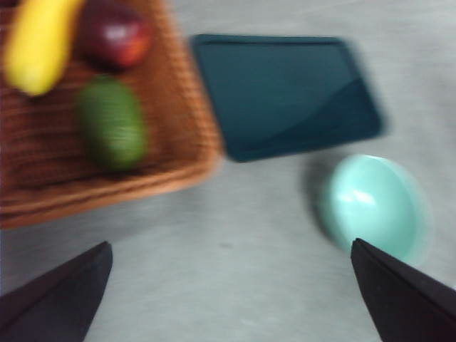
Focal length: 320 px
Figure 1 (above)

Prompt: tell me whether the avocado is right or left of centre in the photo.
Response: Left.

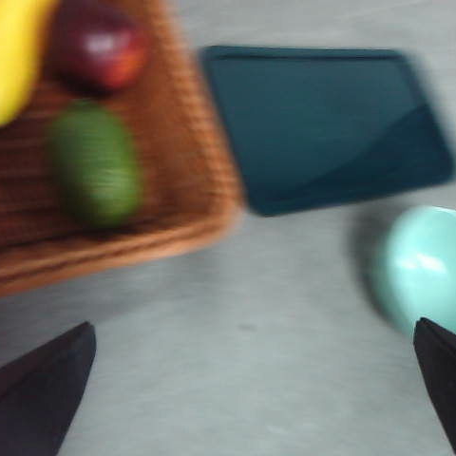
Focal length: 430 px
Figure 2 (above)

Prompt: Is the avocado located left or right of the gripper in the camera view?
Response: Left.

